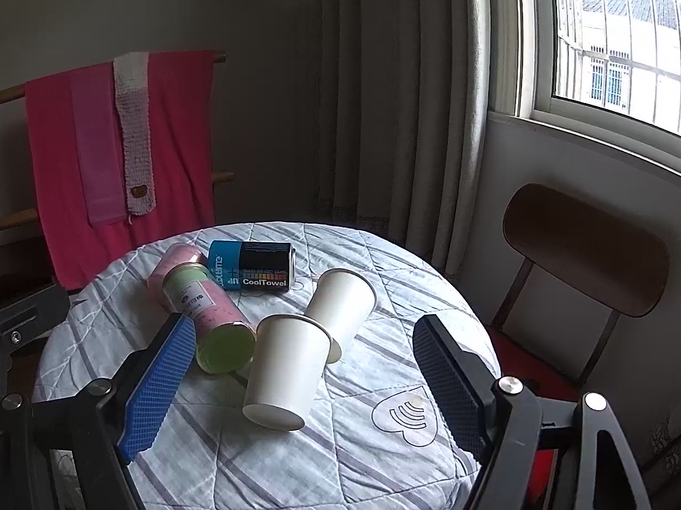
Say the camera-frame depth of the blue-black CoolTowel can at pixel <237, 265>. 40.6 centimetres
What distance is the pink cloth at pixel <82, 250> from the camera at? 100.9 centimetres
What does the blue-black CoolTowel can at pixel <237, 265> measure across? 6.1 centimetres
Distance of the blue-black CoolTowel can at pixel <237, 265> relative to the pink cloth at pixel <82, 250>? 92.1 centimetres
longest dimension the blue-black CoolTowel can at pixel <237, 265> 10.9 centimetres
